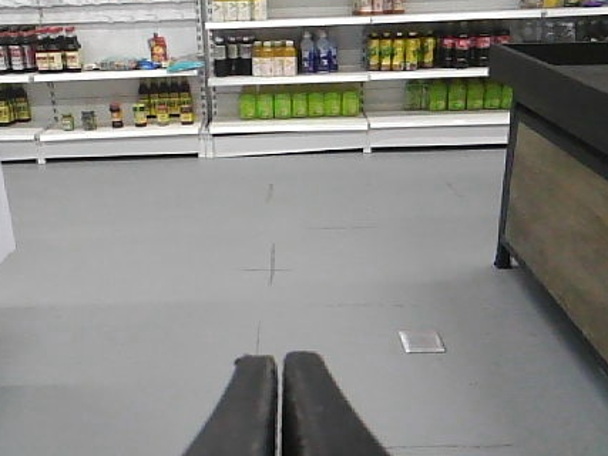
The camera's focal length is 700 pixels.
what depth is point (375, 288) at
2.38 m
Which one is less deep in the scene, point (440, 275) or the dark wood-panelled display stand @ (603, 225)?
the dark wood-panelled display stand @ (603, 225)
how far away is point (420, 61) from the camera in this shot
4.02 m
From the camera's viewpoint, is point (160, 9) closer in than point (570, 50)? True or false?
false
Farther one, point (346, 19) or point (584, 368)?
point (346, 19)
